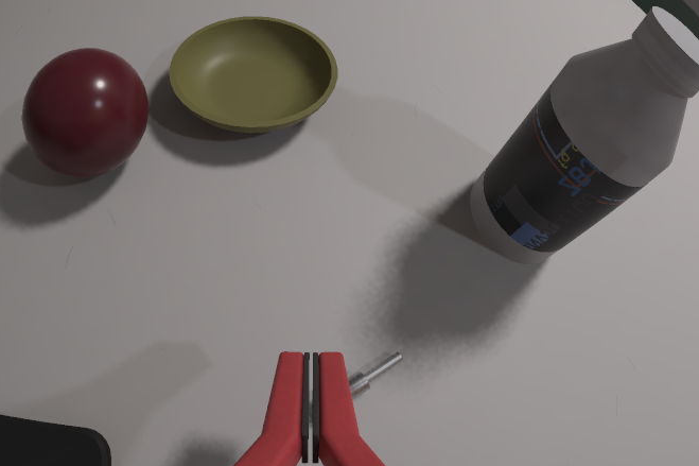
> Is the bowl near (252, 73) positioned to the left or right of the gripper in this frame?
Left
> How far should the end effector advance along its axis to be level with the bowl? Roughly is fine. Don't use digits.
Fourteen centimetres
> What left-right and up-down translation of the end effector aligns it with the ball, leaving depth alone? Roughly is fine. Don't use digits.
Eight centimetres to the left and seven centimetres up
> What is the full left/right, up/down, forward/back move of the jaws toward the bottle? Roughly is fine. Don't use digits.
Nine centimetres to the right, six centimetres up and three centimetres forward
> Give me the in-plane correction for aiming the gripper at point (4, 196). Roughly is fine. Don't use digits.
Fifteen centimetres to the left and three centimetres up
